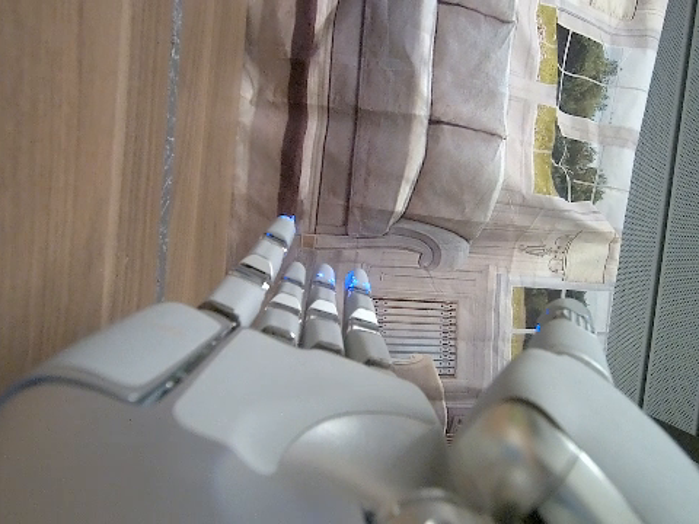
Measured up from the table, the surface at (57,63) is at 0 millimeters.
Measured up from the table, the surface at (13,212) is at 0 millimeters.
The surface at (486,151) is 412 millimeters above the table.
